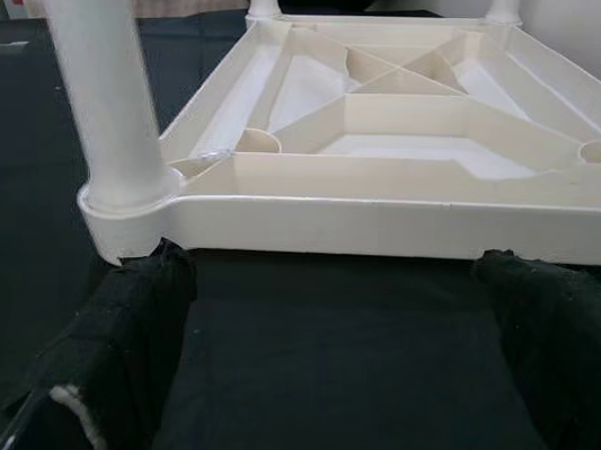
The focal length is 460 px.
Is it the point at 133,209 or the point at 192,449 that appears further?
the point at 133,209

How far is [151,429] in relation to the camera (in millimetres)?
76

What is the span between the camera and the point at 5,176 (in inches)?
12.50

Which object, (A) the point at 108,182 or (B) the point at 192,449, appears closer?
(B) the point at 192,449

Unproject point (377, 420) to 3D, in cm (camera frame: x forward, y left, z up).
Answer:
(17.0, -2.8, -7.2)

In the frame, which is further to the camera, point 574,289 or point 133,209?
point 133,209

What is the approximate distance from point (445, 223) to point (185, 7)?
38.38 inches

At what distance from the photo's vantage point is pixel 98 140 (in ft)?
0.695

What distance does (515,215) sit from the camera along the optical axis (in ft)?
0.698

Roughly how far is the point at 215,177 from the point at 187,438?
13.8cm

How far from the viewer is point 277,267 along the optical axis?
0.232 meters

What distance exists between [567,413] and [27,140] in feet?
1.326

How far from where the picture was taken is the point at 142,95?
21.2 centimetres

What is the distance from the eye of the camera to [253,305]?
21.4 centimetres

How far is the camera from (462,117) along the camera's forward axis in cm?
34.2

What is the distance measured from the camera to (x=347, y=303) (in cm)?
21.5

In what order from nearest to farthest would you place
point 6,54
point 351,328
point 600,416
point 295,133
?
point 600,416 < point 351,328 < point 295,133 < point 6,54

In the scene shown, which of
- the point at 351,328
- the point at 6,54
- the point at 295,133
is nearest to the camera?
the point at 351,328

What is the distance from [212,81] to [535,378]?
348 mm

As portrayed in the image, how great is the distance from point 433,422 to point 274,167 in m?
0.156

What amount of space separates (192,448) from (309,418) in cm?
4.3

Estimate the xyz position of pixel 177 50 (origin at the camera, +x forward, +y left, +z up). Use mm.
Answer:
(584, 159, 226)

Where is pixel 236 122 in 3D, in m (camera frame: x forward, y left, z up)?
(0.367, 0.052, 0.083)
